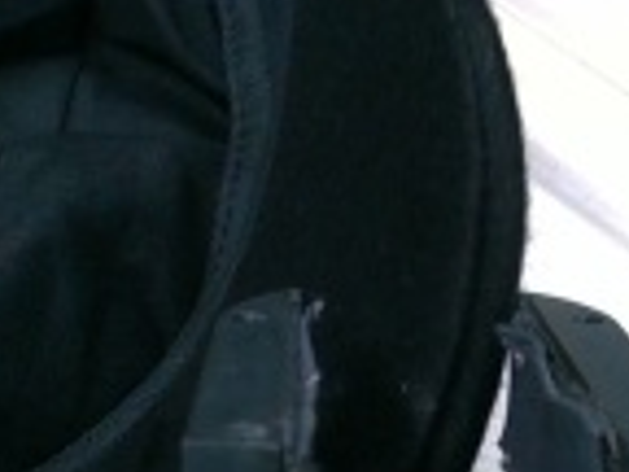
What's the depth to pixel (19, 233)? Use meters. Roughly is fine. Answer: 0.16
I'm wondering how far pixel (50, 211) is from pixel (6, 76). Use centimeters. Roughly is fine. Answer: 6
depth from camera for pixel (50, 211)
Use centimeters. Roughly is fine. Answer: 17
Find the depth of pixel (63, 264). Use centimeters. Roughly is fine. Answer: 17
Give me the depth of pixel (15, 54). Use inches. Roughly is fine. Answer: 8
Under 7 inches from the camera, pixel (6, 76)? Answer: No.
